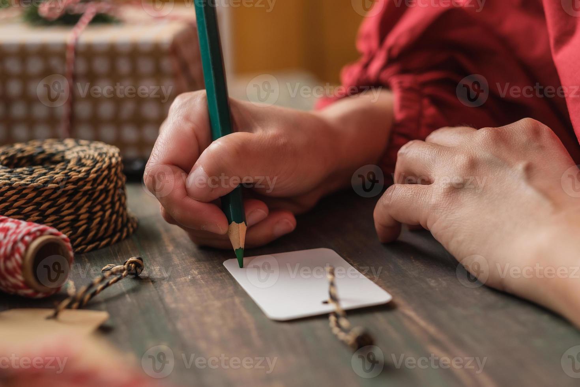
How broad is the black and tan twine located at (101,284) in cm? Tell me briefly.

0.5 cm

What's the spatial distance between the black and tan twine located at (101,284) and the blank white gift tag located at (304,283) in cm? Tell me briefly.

Somewhere around 7.6 cm.

